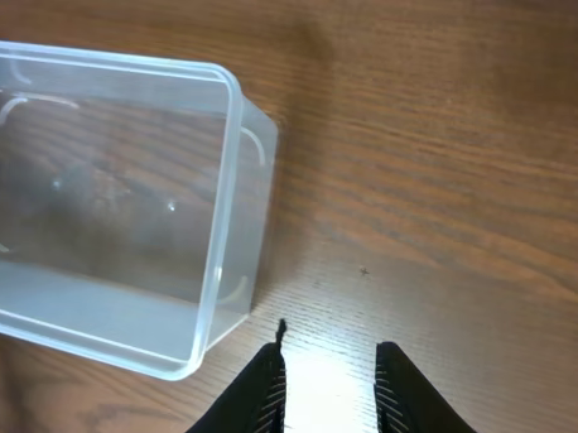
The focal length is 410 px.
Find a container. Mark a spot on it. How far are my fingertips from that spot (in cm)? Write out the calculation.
Where the fingertips would meet: at (327, 376), depth ≈ 9.5 cm
Container: at (102, 150), depth ≈ 36.1 cm
Forward = object depth - fingertip depth = 36.1 - 9.5 = 26.6 cm
Right of the fingertips ≈ -19.9 cm
Down from the fingertips ≈ -10.1 cm
Straight-line distance = √(forward² + right² + down²) = √(26.6² + (-19.9)² + (-10.1)²) = 34.7 cm
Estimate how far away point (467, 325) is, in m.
0.294
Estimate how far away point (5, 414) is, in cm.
39.6
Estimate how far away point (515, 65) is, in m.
0.283
